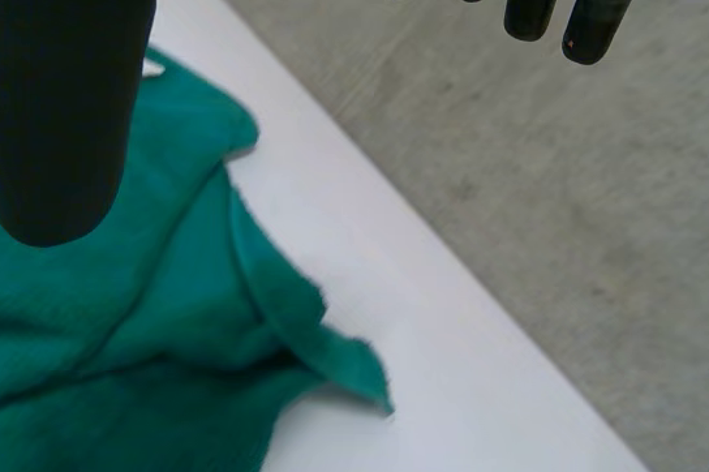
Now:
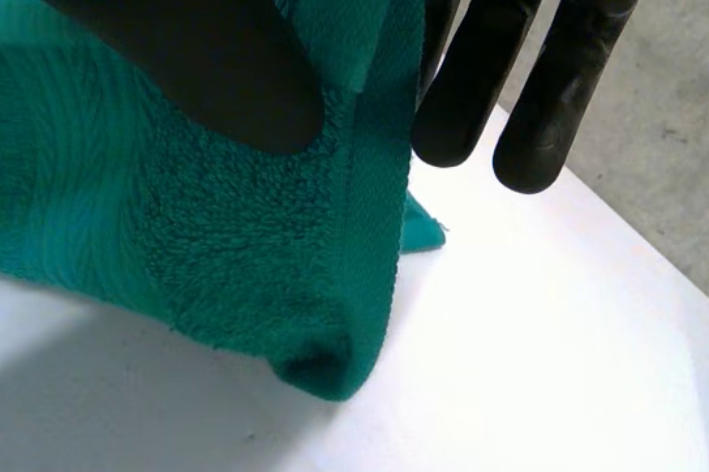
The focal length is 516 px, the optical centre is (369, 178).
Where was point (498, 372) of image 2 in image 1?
out of view
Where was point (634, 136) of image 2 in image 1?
[566, 291]
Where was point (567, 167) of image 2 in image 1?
[506, 311]
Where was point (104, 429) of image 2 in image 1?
out of view
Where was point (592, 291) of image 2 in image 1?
[492, 471]
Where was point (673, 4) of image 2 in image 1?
[602, 179]
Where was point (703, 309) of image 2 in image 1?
[621, 469]
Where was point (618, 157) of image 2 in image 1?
[552, 308]
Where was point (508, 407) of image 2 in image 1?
out of view
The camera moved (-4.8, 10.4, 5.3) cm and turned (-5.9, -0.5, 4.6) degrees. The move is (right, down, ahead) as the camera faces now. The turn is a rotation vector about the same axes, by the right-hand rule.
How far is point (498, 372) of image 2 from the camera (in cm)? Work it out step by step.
Match in image 1: out of view, so can't triangulate
Estimated depth ≈ 25.4 cm
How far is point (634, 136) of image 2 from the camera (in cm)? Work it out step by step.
Match in image 1: (566, 291)
Lens distortion: small
Corrected for the turn = (566, 291) rotated by (5.9, 0.5, -4.6) degrees = (574, 221)
Disparity in y = 221 − 136 = 85 px
Pixels from centre = 221 − 178 = 43 px
Depth = (focal length × move down − pixels from centre × move ahead) / disparity = (516 × 10.4 − 43 × 5.3) / 85 = (5366.4 − 227.9) / 85 = 5138.5 / 85 = 60.5 cm
